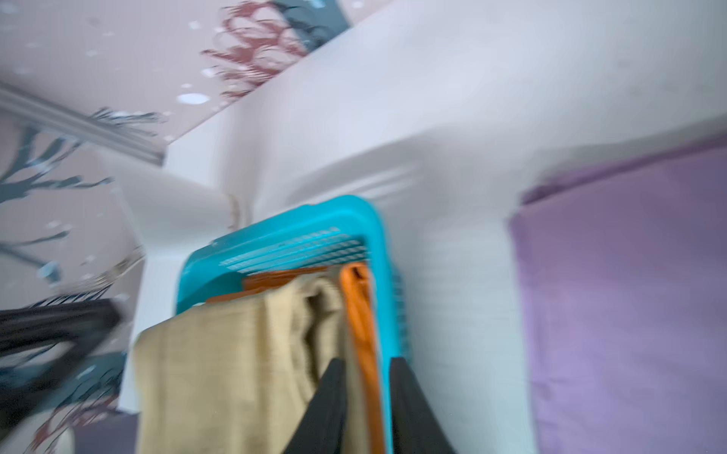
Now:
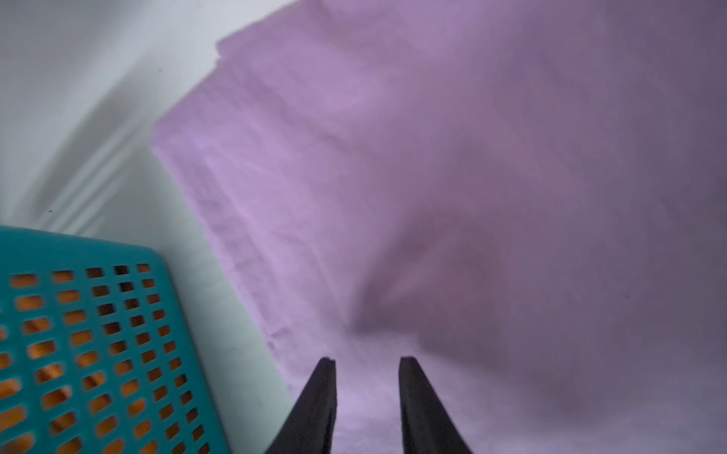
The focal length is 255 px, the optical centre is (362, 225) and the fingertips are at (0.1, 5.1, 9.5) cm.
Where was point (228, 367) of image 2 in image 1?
[436, 376]
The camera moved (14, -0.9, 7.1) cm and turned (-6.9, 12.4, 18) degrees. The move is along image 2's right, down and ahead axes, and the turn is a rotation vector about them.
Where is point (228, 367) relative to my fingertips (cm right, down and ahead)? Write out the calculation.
Same point in image 1: (436, 376)
Lens distortion: small
With the camera's turn undone = (436, 376) rotated by (6.9, -12.4, -18) degrees = (411, 313)
Parallax in x = 411 - 228 = 183 px
Pixels from centre = 411 - 362 = 49 px
Depth = (focal length * move right - pixels from centre * move ahead) / parallax = (255 * 14 - 49 * 7.1) / 183 = (3570 - 347.9) / 183 = 3222.1 / 183 = 17.6 cm
Right of the camera ≈ -9.3 cm
Down from the camera ≈ 9.2 cm
From the fingertips = (right, down, depth) - fingertips = (-9.3, 9.2, 17.6) - (0.1, 5.1, 9.5) = (-9.4, 4.1, 8.1) cm
Between the fingers? no
